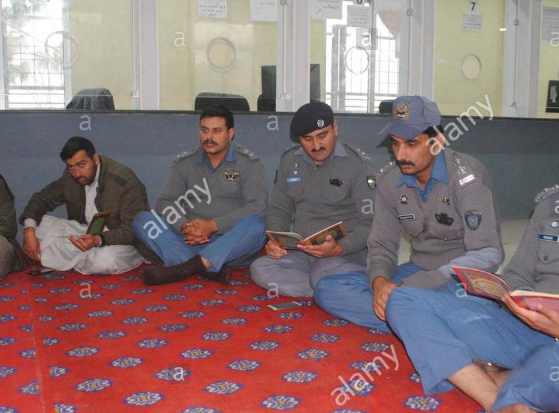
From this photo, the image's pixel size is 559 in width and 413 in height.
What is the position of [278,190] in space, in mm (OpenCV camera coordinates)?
(-6, -86, 3747)

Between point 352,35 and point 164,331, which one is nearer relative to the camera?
point 164,331

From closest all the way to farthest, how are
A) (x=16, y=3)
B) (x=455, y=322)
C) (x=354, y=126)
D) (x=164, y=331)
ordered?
(x=455, y=322), (x=164, y=331), (x=16, y=3), (x=354, y=126)

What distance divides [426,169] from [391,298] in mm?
681

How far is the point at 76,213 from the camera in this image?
14.0 ft

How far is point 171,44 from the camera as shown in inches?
198

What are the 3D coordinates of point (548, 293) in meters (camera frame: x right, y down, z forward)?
(0.76, 0.25, 1.94)

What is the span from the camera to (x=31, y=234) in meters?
4.04

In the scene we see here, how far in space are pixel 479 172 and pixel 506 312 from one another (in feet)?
2.09

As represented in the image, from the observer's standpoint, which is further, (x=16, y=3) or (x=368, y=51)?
(x=368, y=51)

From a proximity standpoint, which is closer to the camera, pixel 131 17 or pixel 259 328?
pixel 259 328

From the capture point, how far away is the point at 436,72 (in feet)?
19.5

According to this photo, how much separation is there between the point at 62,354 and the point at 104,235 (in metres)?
1.47

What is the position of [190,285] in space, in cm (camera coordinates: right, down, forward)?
(-49, 44, 370)

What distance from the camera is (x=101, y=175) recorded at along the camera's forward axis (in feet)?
13.6

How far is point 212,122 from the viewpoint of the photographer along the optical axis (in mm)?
3952

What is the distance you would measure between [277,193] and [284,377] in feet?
5.12

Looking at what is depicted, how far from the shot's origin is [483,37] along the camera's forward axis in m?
6.14

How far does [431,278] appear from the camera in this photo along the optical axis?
2512 mm

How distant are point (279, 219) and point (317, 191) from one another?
0.97ft

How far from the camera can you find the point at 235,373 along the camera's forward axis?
7.82 ft

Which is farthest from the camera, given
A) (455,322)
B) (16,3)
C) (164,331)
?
(16,3)

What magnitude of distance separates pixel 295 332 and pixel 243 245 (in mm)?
1005
